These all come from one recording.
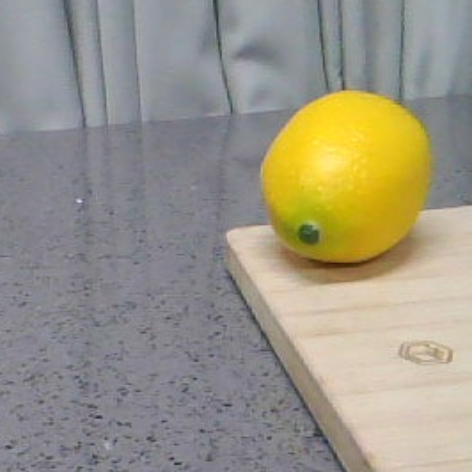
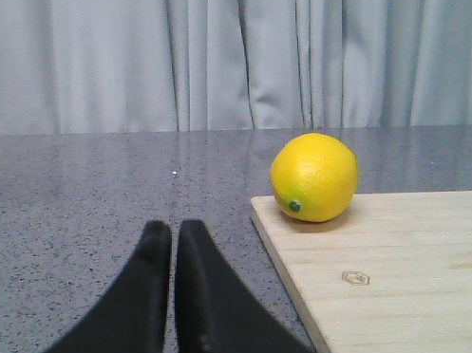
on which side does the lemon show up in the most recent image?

right

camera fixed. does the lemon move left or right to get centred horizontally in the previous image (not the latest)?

left

